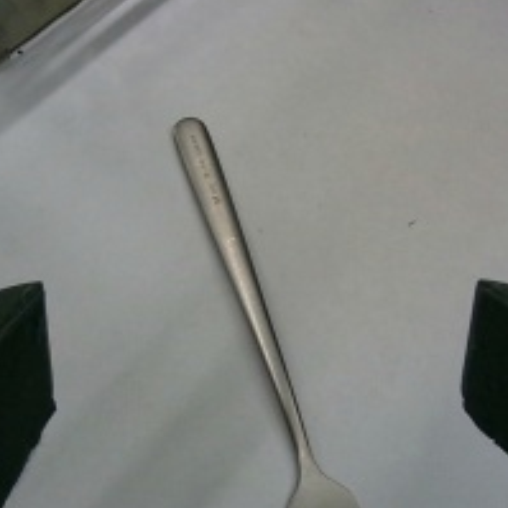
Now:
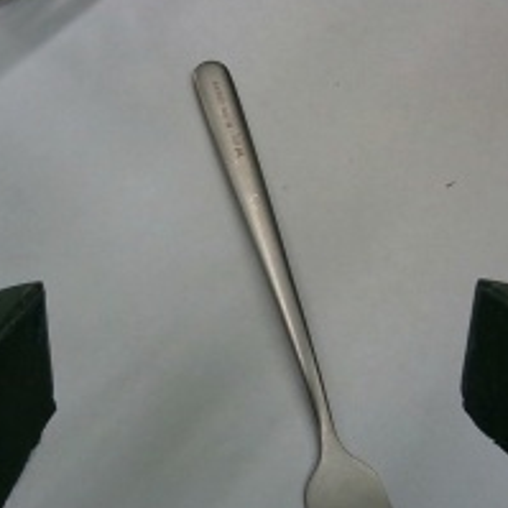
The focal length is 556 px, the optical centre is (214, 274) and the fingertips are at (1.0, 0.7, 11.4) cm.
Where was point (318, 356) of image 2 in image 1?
[294, 385]
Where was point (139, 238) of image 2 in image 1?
[125, 281]
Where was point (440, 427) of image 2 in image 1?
[412, 448]
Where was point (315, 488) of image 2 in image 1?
out of view
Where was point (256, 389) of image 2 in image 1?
[237, 417]
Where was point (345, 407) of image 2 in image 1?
[321, 432]
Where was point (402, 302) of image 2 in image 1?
[370, 332]
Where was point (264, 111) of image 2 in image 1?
[238, 161]
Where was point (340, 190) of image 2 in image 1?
[310, 231]
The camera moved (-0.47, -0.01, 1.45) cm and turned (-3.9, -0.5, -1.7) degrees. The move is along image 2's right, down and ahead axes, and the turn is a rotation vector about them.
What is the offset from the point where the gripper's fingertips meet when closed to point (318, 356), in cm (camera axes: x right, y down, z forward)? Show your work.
Same point in image 1: (294, 385)
Lens distortion: small
Without the rotation = (294, 385) rotated by (3.9, 0.5, 1.7) degrees = (295, 349)
Disparity in x = 295 − 318 = -23 px
Pixels from centre = 295 − 214 = 81 px
Depth = (focal length × move right − pixels from centre × move ahead) / disparity = (556 × (-0.47) − 81 × 1.45) / (-23) = (-261.32 − 117.45) / (-23) = -378.77 / (-23) = 16.5 cm
Right of the camera = (x − centre x) × depth / focal length = (318 − 214) × 16.5 / 556 = 3.1 cm
Down from the camera = (y − centre y) × depth / focal length = (356 − 274) × 16.5 / 556 = 2.4 cm
Offset = (right, down, depth) − fingertips = (3.1, 2.4, 16.5) − (1.0, 0.7, 11.4) = (2.1, 1.7, 5.1) cm
Is that point where the fingertips would close? no
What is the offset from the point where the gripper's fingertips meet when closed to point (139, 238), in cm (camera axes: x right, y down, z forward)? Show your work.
Same point in image 1: (125, 281)
Lens distortion: small
Without the rotation = (125, 281) rotated by (3.9, 0.5, 1.7) degrees = (130, 241)
Disparity in x = 130 − 139 = -9 px, too small to triangulate
Depth by eye ≈ 17.1 cm
Right of the camera = (x − centre x) × depth / focal length = (139 − 214) × 17.1 / 556 = -2.3 cm
Down from the camera = (y − centre y) × depth / focal length = (238 − 274) × 17.1 / 556 = -1.1 cm
Offset = (right, down, depth) − fingertips = (-2.3, -1.1, 17.1) − (1.0, 0.7, 11.4) = (-3.3, -1.8, 5.7) cm
Is that point where the fingertips would close? no
